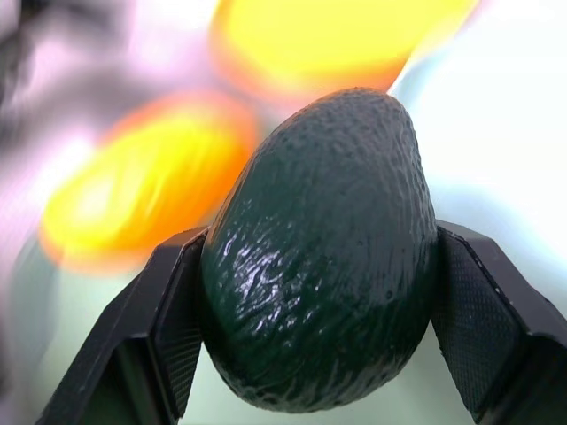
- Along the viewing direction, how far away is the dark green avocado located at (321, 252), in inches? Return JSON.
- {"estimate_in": 2.5}
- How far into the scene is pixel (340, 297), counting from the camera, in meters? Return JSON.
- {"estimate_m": 0.063}
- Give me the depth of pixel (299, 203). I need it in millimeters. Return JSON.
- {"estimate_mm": 68}
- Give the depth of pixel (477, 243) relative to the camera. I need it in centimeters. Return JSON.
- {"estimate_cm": 7.4}
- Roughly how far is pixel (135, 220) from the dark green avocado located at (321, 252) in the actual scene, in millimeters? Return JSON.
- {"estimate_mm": 124}
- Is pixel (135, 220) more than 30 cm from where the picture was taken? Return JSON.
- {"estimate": false}
